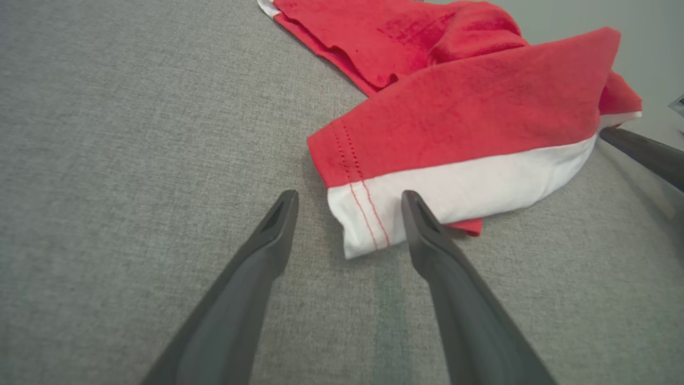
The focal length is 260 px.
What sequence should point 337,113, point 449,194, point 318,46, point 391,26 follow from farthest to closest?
point 391,26, point 318,46, point 337,113, point 449,194

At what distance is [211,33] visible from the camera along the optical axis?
0.16 meters

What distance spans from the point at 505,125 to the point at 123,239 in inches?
7.03

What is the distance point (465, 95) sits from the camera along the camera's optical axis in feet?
0.42

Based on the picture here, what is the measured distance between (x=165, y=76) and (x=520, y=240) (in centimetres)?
20.2

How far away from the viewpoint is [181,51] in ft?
0.48

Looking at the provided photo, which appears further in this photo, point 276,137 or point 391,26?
point 391,26

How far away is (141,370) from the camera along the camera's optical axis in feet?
0.26

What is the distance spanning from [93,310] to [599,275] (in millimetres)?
230

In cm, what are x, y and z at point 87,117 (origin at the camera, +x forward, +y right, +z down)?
(11.1, -11.2, -2.9)

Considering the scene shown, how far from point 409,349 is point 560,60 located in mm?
164

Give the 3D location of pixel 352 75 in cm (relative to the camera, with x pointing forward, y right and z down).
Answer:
(16.6, 0.8, -6.9)

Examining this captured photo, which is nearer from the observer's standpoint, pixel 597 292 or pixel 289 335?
pixel 289 335

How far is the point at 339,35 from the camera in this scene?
0.19 meters

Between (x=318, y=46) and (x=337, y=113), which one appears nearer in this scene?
(x=337, y=113)

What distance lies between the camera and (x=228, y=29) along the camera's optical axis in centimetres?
16.7

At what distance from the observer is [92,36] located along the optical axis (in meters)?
0.14

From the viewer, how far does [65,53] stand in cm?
12.6

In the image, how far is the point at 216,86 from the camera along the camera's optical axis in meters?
0.14

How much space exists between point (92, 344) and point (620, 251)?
0.845 feet

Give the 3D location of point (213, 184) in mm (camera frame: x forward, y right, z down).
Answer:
(110, -53, 0)

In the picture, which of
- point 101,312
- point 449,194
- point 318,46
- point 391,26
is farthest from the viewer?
point 391,26

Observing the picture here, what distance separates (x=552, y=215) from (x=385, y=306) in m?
0.12
